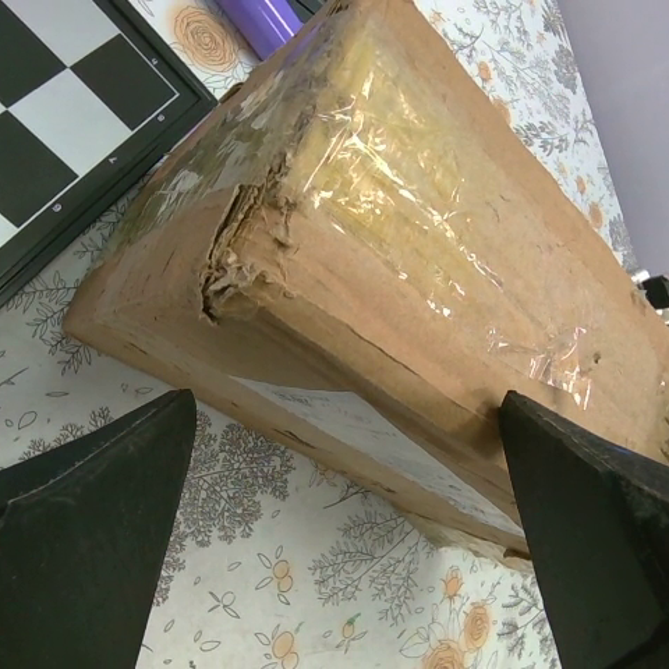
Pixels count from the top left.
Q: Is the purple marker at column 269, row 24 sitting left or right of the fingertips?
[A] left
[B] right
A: [A]
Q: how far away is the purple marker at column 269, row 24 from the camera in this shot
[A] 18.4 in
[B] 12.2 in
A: [B]
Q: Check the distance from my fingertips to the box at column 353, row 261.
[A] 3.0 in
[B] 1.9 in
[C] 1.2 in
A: [B]
